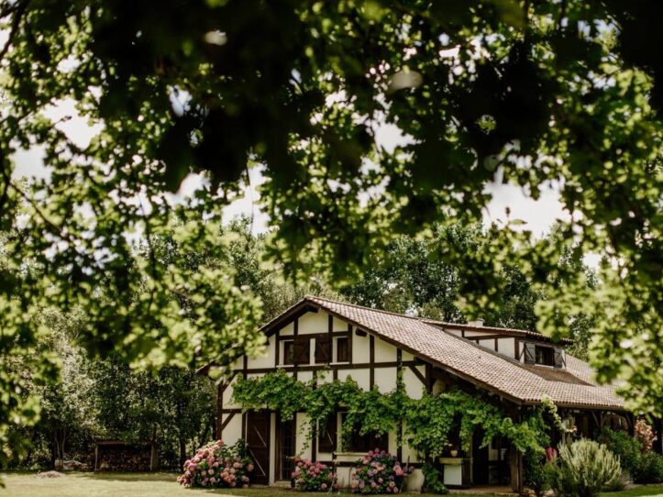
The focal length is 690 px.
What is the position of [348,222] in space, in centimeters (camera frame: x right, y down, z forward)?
(21, -31, 805)

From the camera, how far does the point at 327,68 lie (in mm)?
5612

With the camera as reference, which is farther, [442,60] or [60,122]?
[60,122]

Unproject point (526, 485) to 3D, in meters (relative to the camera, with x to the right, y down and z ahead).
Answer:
(5.85, 7.10, 20.22)

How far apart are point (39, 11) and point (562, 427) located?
710 inches

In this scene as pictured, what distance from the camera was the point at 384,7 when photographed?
93.8 inches

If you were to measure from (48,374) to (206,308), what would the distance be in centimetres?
223

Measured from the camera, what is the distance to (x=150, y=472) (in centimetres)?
3324

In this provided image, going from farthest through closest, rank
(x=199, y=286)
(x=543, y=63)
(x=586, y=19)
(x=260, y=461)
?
(x=260, y=461) > (x=199, y=286) > (x=543, y=63) > (x=586, y=19)

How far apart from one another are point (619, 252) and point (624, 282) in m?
0.89

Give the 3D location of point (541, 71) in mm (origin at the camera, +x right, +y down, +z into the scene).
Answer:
(1135, -955, 3654)

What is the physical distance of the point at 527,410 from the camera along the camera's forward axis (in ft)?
65.3

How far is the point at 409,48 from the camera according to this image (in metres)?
5.88

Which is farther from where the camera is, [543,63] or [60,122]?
[60,122]

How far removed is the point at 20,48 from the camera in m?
7.70

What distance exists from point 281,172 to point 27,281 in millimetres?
5818

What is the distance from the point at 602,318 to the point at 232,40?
249 inches

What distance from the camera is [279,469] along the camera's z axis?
24021mm

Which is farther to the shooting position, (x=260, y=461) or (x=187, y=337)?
(x=260, y=461)

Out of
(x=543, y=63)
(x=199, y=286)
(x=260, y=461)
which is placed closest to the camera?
(x=543, y=63)

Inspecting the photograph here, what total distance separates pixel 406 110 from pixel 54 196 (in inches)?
193

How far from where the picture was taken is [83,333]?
7111 mm

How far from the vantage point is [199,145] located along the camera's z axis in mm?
2896
